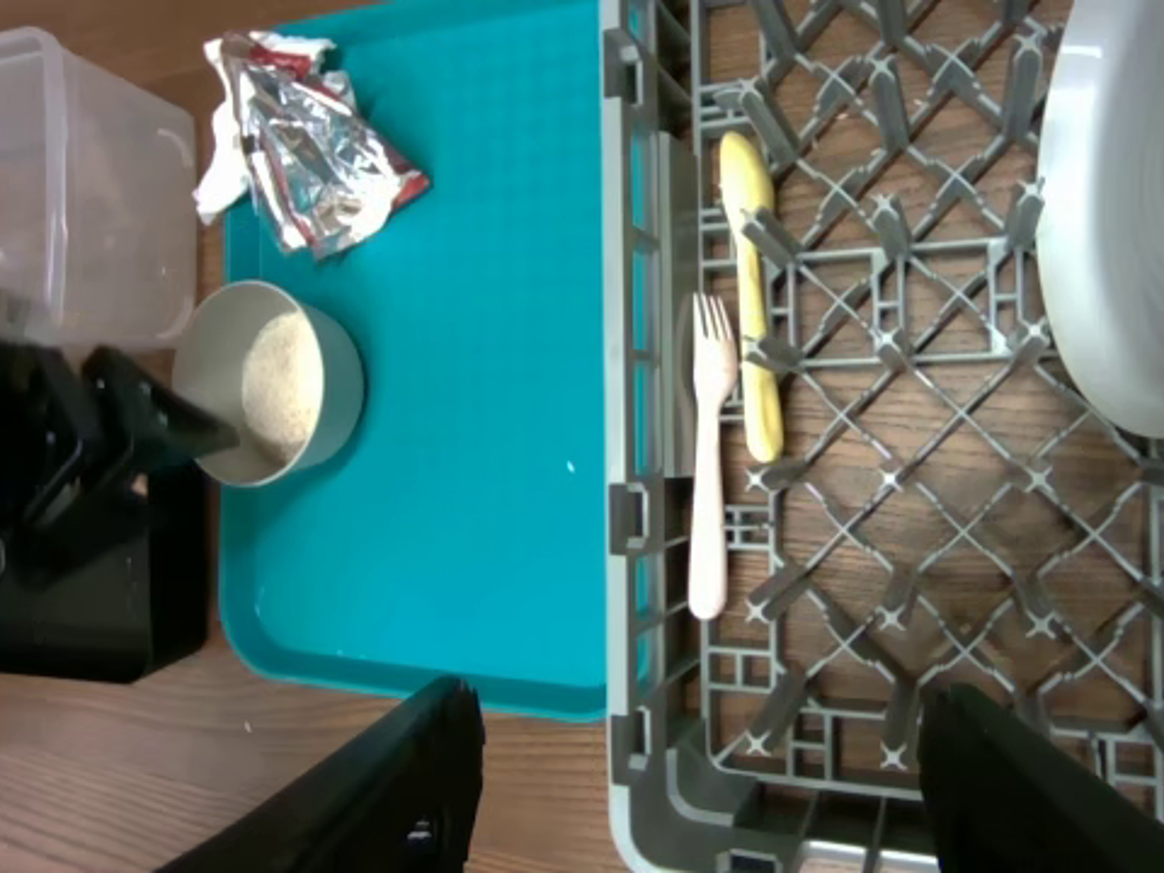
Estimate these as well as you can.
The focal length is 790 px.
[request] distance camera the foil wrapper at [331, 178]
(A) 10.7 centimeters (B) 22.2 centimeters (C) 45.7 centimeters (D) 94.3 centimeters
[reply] (C)
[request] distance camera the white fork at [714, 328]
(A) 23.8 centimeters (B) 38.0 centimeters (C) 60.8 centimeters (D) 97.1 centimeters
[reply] (B)
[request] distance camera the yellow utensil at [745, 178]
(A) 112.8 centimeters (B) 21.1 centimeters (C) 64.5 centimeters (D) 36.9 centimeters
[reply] (D)
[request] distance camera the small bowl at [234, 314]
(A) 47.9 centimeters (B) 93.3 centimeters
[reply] (A)
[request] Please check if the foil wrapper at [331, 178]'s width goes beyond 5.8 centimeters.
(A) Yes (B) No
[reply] (A)
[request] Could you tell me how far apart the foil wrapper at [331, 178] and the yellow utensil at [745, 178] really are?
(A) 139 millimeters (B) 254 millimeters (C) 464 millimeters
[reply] (B)
